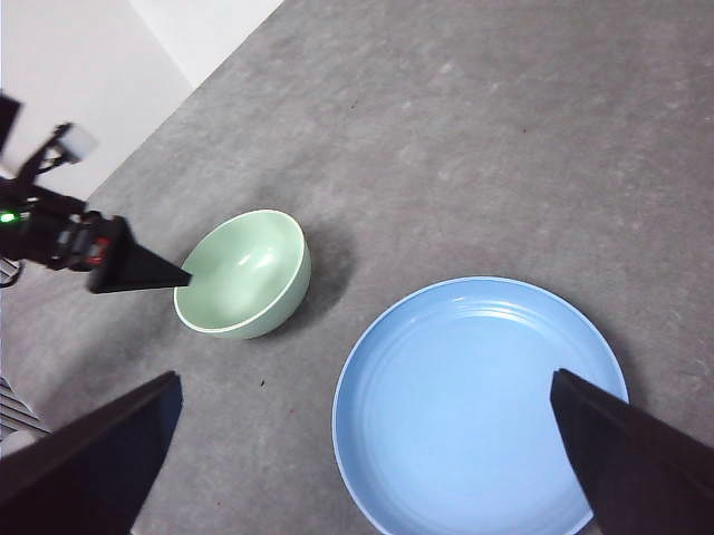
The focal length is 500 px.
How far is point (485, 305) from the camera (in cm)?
39.6
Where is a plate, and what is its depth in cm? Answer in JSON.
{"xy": [447, 440], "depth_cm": 35.3}
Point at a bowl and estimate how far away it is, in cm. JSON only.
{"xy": [249, 268], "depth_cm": 53.3}
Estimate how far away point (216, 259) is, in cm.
53.4
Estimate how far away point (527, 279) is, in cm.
40.8
